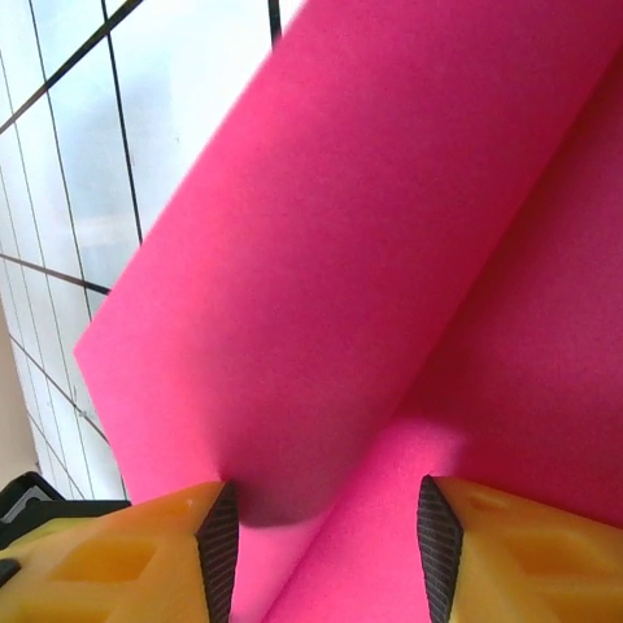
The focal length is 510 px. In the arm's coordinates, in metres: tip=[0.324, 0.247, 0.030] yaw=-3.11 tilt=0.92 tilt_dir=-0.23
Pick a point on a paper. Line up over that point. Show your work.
Paper: pixel (422, 234)
Going straight down, the gripper lands at: (347, 497)
Gap right in the picture ≈ 0.013 m
Gap up in the picture ≈ 0.049 m
Picture right, in the arm's axes = (cos(yaw), sin(yaw)) = (cos(-3.11), sin(-3.11)) = (-1.000, -0.032)
Picture up, in the arm's axes = (-sin(yaw), cos(yaw)) = (0.032, -1.000)
Move = gap right · picture right + gap up · picture up = 0.013 · (-1.000, -0.032) + 0.049 · (0.032, -1.000) = (-0.011, -0.049) m
Target = tip + move = (0.324, 0.247) + (-0.011, -0.049) = (0.313, 0.198) m
Length of the move = √((-0.011)² + (-0.049)²) = 0.050 m
Already lined up (within 0.02 m)? 0.050 ≥ 0.02, so no
